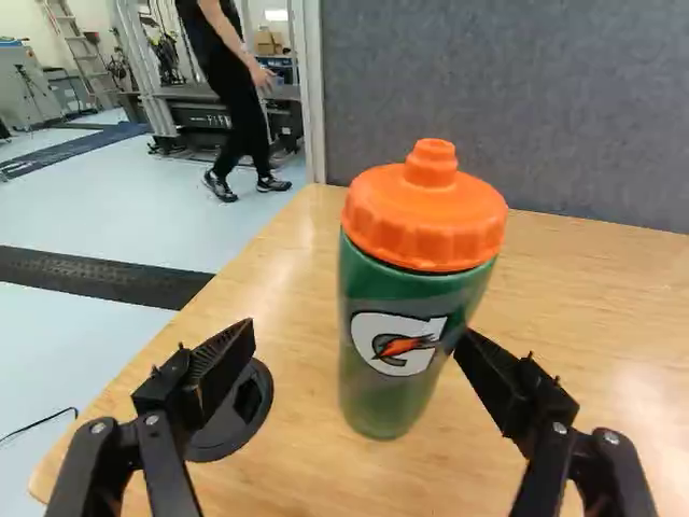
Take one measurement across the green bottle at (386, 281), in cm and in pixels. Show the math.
Physical size ≈ 6.7 cm
Opposite edges: (339, 264), (472, 312)
Apparent size = √((472 - 339)² + (312 - 264)²) = 141 px
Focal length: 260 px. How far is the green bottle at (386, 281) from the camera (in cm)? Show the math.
Depth = focal length · physical size / apparent size = 260 · 6.7 / 141 = 12.4 cm
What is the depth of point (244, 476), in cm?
19.3
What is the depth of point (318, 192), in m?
0.598
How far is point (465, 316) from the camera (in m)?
0.124
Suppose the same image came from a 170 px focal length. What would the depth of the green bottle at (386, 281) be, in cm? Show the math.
Depth = focal length · physical size / apparent size = 170 · 6.7 / 141 = 8.1 cm
